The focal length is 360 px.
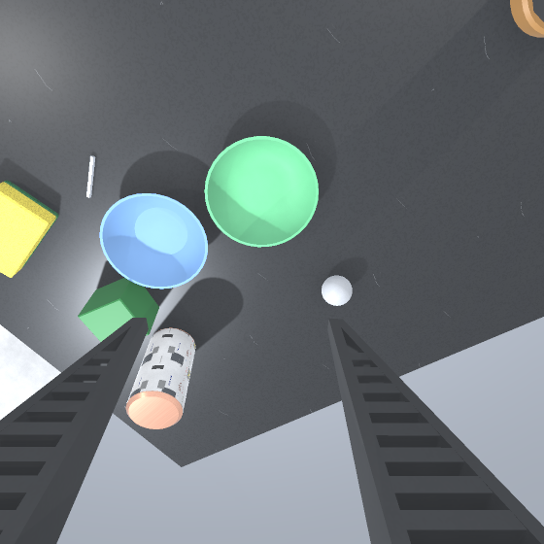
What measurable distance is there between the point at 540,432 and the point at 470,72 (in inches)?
84.74

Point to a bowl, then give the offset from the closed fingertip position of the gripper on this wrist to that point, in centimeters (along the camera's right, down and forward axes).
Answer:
(261, 191), offset (0.0, -11.0, 29.5)

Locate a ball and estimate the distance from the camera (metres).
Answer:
[336, 290], 0.450 metres

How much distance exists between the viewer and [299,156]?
37.7cm

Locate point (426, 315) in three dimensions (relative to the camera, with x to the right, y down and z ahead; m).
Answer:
(0.227, 0.063, 0.523)

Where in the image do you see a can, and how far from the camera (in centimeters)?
(162, 380), 42.6 centimeters

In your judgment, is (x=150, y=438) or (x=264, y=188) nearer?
(x=264, y=188)

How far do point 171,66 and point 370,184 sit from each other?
246 mm

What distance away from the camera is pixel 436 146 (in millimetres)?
402

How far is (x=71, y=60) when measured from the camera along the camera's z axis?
0.345 metres

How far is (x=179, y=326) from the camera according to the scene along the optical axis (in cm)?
51.2

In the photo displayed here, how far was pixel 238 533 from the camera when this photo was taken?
221.4 cm

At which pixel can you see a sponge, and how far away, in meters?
(20,226), 0.396 meters

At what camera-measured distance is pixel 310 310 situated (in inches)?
20.03

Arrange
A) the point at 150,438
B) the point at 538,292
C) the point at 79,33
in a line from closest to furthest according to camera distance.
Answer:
the point at 79,33
the point at 538,292
the point at 150,438

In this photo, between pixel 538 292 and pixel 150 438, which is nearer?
pixel 538 292

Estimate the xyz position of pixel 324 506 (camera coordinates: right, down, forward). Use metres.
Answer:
(0.312, 1.381, 2.102)

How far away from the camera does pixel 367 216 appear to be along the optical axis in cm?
44.0

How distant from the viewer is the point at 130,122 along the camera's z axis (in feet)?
1.230

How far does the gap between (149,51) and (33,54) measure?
109mm

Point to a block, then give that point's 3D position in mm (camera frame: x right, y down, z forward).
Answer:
(118, 307), at (-181, 42, 419)

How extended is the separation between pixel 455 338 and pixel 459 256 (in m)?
0.146
